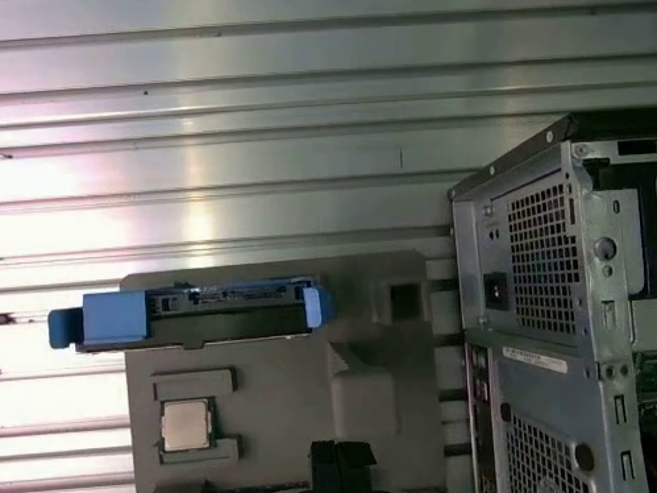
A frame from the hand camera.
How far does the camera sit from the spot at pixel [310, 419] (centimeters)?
36.3 cm
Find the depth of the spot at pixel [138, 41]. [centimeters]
38.5 cm
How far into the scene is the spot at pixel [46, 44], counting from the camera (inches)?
15.0 in
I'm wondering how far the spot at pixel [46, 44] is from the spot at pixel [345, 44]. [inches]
8.8 in
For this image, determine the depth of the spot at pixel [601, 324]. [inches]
8.4 in
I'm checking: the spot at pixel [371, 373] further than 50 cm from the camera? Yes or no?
no
